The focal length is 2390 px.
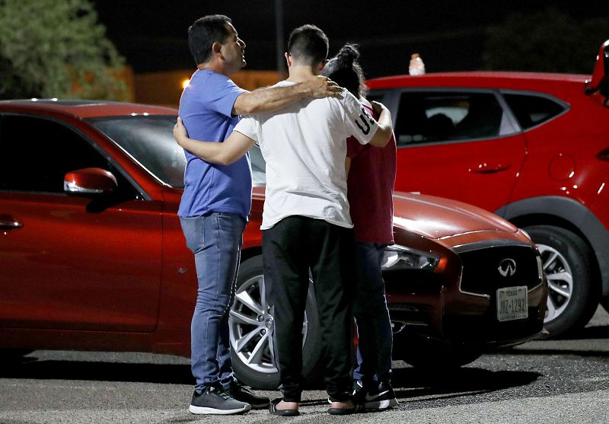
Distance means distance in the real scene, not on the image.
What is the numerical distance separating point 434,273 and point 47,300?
2.29 m

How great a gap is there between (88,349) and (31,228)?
29.1 inches

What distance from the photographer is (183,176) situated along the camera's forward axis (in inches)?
533

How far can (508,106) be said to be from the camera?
17109 mm

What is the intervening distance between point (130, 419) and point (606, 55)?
6057mm

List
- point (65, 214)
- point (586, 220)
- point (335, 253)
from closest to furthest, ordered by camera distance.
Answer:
point (335, 253) < point (65, 214) < point (586, 220)

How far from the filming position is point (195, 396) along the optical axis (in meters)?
11.5

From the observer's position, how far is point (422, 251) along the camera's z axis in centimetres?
1234

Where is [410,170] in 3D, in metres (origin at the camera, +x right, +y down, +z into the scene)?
(0.77, -0.31, 17.39)

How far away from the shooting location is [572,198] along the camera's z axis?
16.2m

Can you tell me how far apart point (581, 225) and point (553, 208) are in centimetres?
27

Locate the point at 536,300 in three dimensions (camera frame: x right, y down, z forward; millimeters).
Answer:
(1283, 489, 13203)

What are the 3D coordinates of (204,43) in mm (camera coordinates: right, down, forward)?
(-477, -805, 11359)

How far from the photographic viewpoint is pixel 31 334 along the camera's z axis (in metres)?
13.4

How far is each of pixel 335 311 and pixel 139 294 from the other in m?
2.25

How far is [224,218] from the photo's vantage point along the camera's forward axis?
11.2 metres

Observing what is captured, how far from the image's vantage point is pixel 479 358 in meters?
15.1

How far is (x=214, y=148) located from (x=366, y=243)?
2.93ft

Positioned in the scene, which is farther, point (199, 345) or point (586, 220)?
point (586, 220)

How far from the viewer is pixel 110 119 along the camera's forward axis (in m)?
14.0

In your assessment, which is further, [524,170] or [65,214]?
[524,170]

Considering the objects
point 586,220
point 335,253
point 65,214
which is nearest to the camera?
point 335,253

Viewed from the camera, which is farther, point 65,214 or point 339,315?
point 65,214
